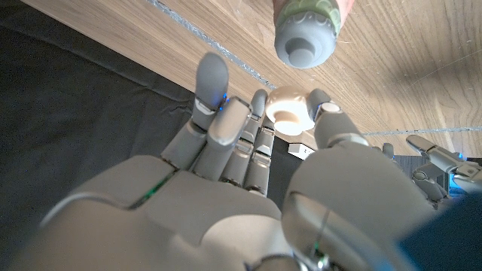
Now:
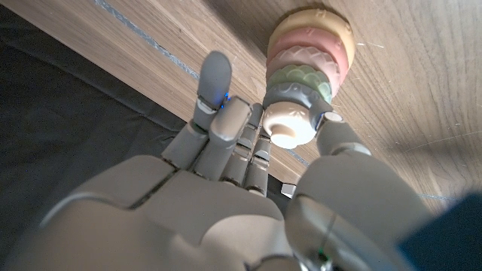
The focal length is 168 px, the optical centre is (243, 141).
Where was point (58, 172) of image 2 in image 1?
[80, 149]
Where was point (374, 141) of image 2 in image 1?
[383, 78]
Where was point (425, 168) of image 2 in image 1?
[432, 99]
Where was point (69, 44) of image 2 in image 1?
[60, 17]
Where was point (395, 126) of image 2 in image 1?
[404, 55]
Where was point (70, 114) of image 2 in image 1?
[78, 92]
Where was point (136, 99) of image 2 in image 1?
[138, 71]
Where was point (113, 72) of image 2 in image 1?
[110, 44]
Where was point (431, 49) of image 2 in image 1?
out of view
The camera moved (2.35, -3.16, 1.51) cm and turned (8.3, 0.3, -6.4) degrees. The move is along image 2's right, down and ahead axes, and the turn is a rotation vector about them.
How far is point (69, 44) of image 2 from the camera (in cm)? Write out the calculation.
In image 1: (60, 17)
Lens distortion: small, but non-square pixels can throw off triangulation
Depth by eye ≈ 38.2 cm
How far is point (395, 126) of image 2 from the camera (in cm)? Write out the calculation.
In image 1: (404, 55)
Lens distortion: small, but non-square pixels can throw off triangulation
Depth by eye ≈ 24.3 cm
